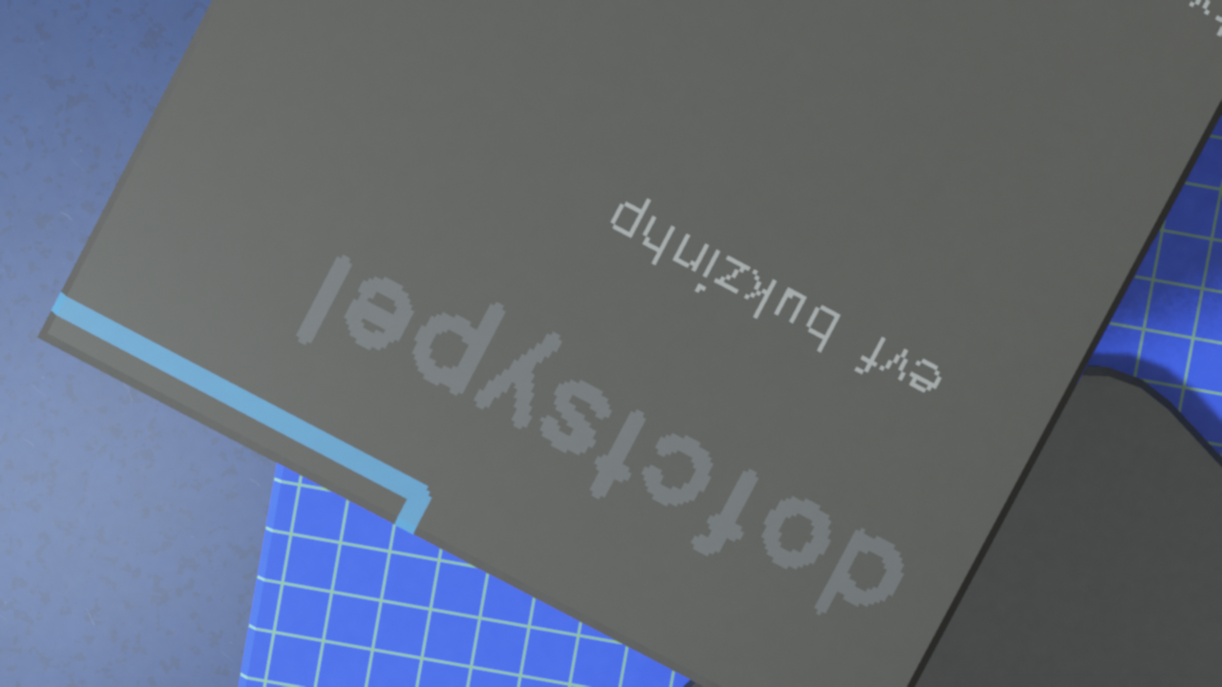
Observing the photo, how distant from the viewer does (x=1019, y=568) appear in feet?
1.067

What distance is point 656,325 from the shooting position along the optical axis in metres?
0.113

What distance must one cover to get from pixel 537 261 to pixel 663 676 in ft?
0.780

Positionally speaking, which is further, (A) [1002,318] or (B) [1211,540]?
(B) [1211,540]

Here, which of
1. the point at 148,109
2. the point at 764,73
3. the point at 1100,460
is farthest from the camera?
the point at 148,109

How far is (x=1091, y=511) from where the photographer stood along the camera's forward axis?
0.325m

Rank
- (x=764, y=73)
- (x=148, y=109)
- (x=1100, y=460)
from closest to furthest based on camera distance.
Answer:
(x=764, y=73) → (x=1100, y=460) → (x=148, y=109)

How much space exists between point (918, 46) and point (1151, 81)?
0.018 metres

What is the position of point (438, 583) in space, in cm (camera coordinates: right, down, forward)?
(-3.8, 5.3, 33.5)

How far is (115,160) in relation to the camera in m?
1.254

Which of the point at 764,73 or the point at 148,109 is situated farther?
the point at 148,109

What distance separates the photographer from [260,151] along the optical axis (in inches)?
4.42

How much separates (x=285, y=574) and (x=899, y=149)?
25.0 cm

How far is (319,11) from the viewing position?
0.112 meters

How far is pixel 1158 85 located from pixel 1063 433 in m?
0.223

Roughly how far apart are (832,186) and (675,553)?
0.030 meters

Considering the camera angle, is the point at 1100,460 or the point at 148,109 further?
the point at 148,109

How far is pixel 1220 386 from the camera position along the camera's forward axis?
33.4 centimetres

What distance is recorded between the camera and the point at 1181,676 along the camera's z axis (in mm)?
326

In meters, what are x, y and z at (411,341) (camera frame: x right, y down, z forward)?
(-0.015, 0.000, 0.113)

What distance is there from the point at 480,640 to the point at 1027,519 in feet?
0.403

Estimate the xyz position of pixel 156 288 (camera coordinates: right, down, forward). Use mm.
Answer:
(-34, -4, 113)

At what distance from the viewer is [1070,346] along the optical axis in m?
0.113
